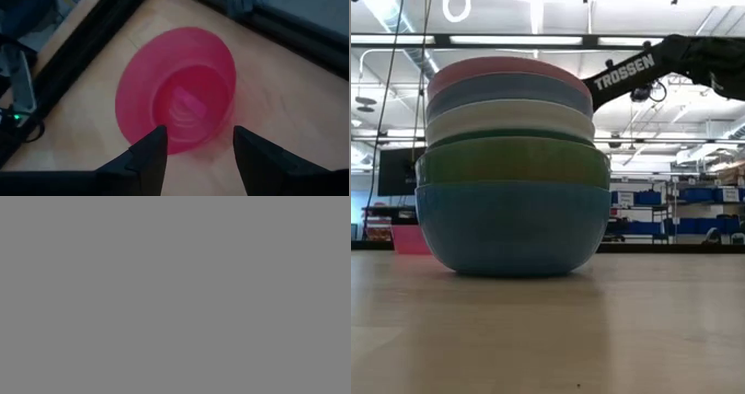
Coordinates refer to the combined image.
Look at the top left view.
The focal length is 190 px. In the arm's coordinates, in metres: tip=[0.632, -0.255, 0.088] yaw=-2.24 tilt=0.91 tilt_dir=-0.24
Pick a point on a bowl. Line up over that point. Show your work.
Bowl: at (176, 107)
Spot straight below the gripper: (232, 154)
Offset right in the picture ~ -0.057 m
Offset up in the picture ~ 0.056 m
Picture right, in the arm's axes = (cos(yaw), sin(yaw)) = (cos(-2.24), sin(-2.24)) = (-0.620, -0.784)
Picture up, in the arm's axes = (-sin(yaw), cos(yaw)) = (0.784, -0.620)
Move = offset right * picture right + offset up * picture up = -0.057 * (-0.620, -0.784) + 0.056 * (0.784, -0.620) = (0.079, 0.010) m
New position = tip + move = (0.632, -0.255) + (0.079, 0.010) = (0.711, -0.245) m
Length of the move = sqrt(0.079**2 + 0.010**2) = 0.080 m
Lined up before moving (within 0.02 m)? 0.080 >= 0.02, so no
